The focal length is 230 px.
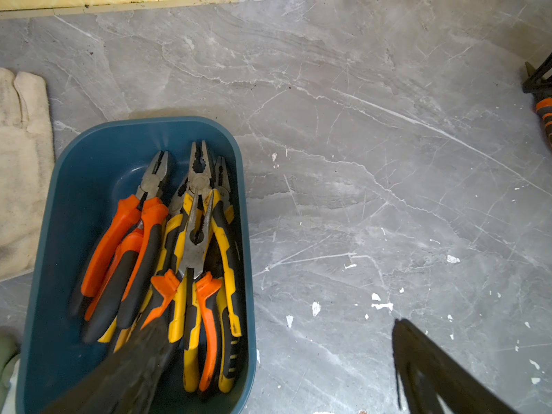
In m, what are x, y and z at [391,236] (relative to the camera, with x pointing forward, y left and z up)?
(0.267, -0.133, -0.032)

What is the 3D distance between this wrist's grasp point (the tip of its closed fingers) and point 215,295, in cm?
11.9

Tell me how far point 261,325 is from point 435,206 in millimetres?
240

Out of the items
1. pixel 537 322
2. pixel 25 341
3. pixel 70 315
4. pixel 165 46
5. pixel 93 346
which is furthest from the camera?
pixel 165 46

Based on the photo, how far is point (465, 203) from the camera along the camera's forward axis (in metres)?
0.281

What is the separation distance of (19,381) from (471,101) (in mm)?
540

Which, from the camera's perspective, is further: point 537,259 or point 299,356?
point 537,259

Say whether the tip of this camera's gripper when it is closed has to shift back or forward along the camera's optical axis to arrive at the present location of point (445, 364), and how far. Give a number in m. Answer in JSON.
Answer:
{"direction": "back", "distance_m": 0.025}

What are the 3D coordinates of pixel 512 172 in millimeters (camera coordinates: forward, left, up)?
(294, -303, 42)

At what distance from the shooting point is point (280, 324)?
0.240m

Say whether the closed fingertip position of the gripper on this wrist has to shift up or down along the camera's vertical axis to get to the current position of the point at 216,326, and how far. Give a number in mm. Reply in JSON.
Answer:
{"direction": "down", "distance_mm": 47}

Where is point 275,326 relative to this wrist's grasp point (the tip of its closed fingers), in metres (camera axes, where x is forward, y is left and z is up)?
(0.143, 0.001, -0.066)

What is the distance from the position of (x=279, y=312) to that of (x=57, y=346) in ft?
0.614

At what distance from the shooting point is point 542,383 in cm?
23.8

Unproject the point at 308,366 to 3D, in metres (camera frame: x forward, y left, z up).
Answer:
(0.232, -0.032, -0.147)

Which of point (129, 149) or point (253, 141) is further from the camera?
point (253, 141)

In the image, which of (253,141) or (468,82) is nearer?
(253,141)

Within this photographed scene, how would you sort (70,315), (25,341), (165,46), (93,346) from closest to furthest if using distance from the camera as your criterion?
(25,341), (70,315), (93,346), (165,46)

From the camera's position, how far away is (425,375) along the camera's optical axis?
0.078 meters

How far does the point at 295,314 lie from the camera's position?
9.55 inches

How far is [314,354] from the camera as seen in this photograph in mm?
234

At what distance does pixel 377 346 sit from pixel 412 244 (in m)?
0.110

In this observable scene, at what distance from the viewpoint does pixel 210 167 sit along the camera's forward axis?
230mm

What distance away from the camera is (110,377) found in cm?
6.4

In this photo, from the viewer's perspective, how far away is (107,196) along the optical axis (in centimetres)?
25.0

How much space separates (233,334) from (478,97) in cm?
42.2

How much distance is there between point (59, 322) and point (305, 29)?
429 millimetres
